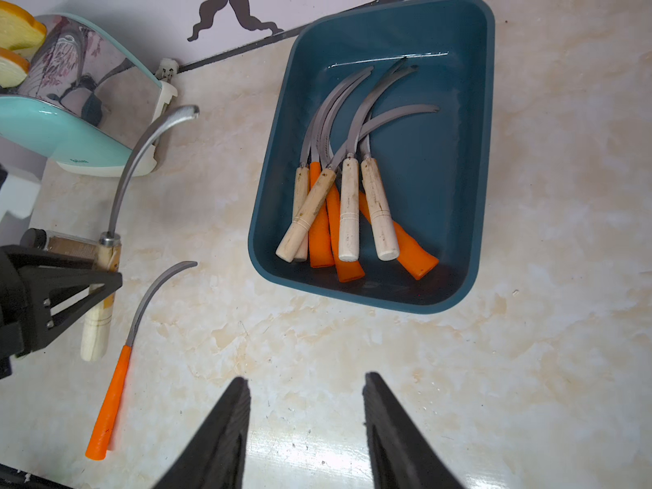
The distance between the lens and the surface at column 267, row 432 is 35.0 cm.
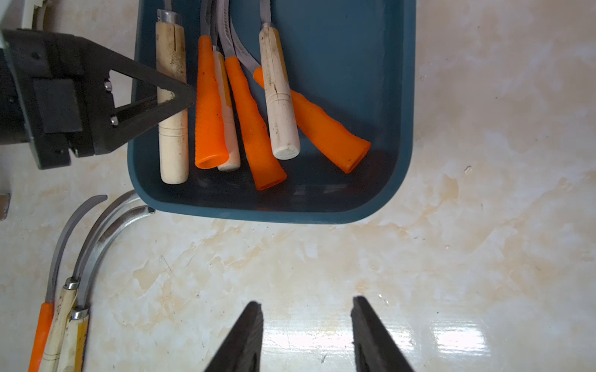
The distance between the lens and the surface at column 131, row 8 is 36.5 cm.
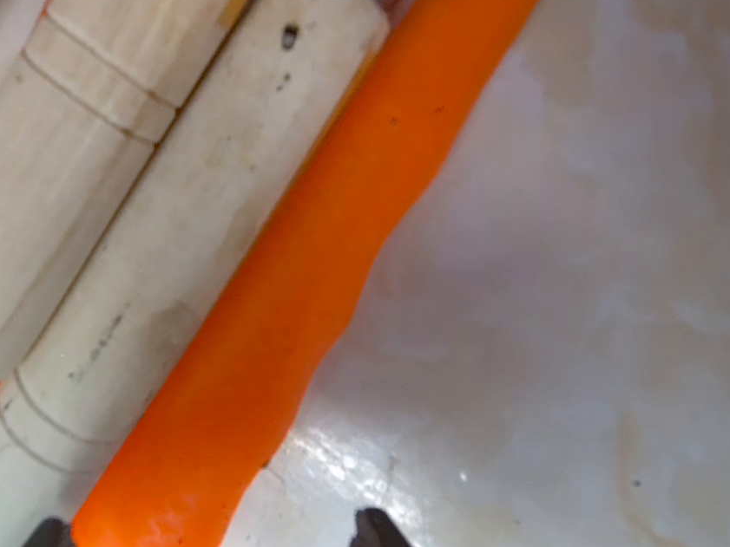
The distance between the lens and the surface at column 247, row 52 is 8.5 cm.
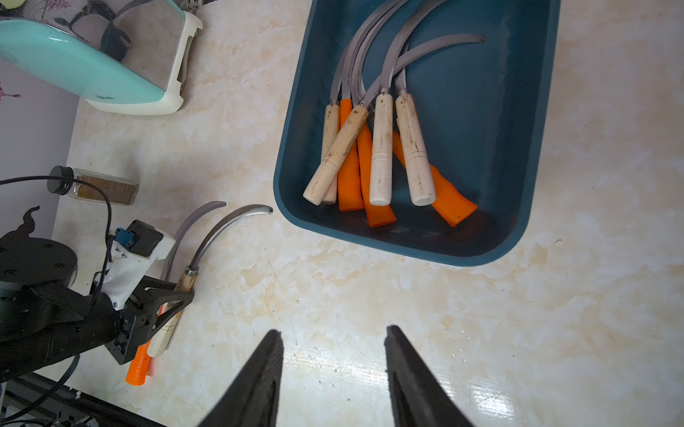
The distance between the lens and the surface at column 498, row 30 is 29.7 cm.
